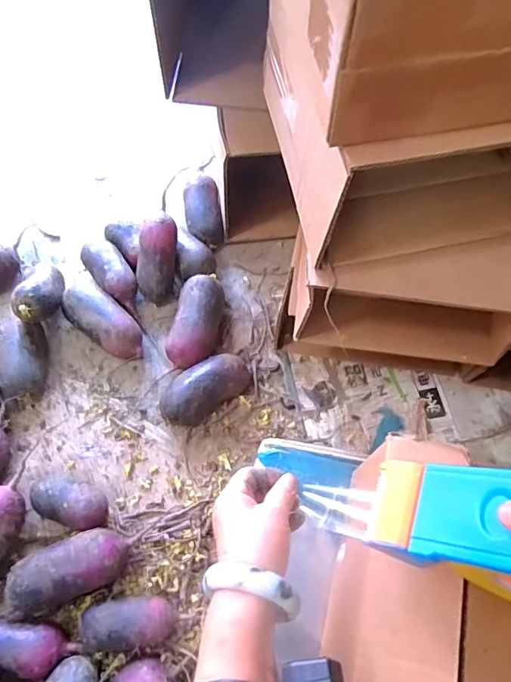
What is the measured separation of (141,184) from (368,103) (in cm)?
61.5

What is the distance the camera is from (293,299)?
615 millimetres

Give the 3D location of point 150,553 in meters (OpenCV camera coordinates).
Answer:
(-0.129, 0.260, 0.583)

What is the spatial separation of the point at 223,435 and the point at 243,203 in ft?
1.219

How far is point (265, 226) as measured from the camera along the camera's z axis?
80.4 centimetres

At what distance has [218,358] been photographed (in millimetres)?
657

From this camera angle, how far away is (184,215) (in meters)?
0.794

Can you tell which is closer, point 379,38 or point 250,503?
point 379,38

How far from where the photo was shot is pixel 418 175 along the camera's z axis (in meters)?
0.518

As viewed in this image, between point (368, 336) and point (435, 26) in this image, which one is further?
point (368, 336)

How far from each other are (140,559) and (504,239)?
21.55 inches

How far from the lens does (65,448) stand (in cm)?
64.4

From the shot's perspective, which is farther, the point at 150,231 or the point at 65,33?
the point at 65,33

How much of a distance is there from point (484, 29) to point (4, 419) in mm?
667

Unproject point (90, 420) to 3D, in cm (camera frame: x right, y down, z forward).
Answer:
(-22.9, 11.0, 66.4)

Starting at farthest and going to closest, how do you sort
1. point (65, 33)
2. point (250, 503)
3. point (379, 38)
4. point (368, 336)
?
point (65, 33), point (368, 336), point (250, 503), point (379, 38)

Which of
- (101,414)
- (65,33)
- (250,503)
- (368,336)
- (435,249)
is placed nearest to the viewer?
(250,503)

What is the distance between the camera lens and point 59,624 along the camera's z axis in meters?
0.546

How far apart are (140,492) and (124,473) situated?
3.4 cm

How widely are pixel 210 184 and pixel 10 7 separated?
3.375ft

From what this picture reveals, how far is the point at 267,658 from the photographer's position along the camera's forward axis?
31.1 centimetres

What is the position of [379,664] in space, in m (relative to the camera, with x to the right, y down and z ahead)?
(0.084, 0.219, 0.323)

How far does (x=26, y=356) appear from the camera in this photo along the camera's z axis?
64.8cm
